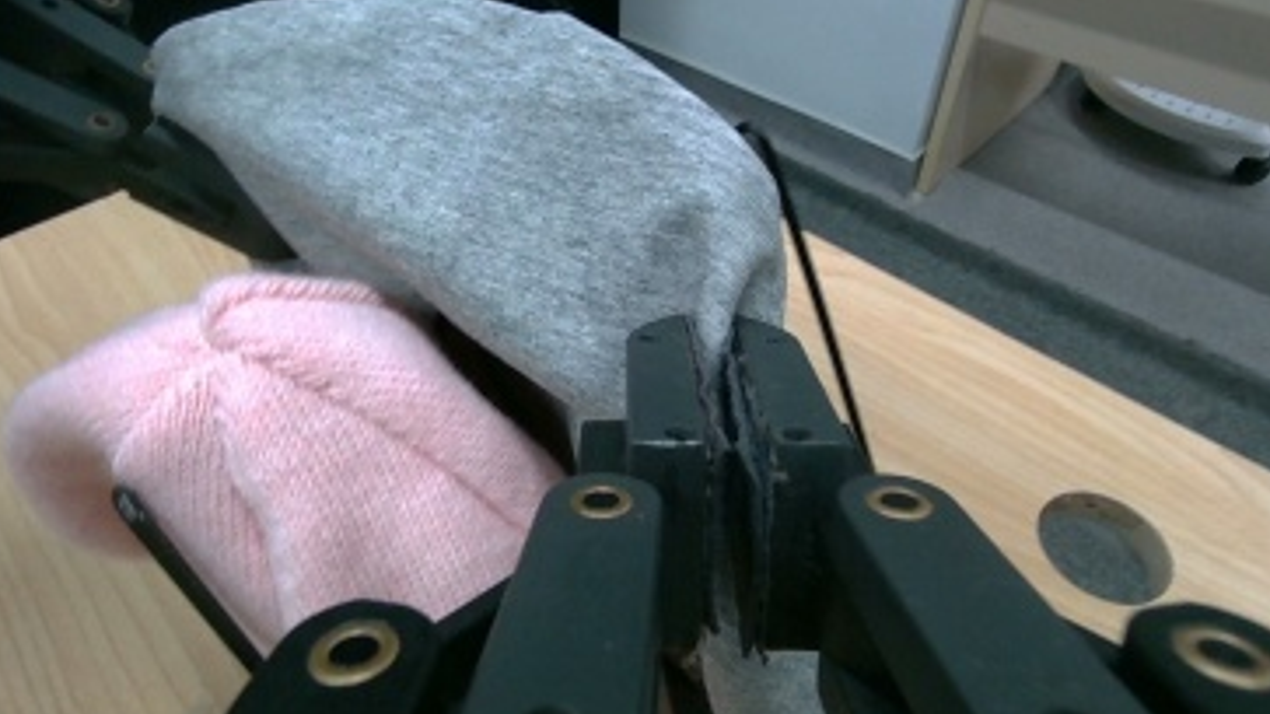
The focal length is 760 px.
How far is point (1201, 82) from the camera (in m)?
1.060
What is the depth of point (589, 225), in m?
0.120
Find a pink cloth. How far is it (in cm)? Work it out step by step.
Pixel: (337, 481)
Endpoints: (209, 582), (372, 293)
Size in the image = √((372 − 209)² + (582 − 293)²) = 332 px
Actual size ≈ 5.3 cm
Distance = focal length × actual size ÷ size in the image = 760 × 5.3 ÷ 332 = 12.1 cm
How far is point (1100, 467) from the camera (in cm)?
32.7
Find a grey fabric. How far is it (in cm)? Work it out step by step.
Pixel: (481, 166)
Endpoints: (403, 296), (561, 16)
Size in the image = √((561 − 403)² + (296 − 16)²) = 322 px
Actual size ≈ 5.6 cm
Distance = focal length × actual size ÷ size in the image = 760 × 5.6 ÷ 322 = 13.2 cm
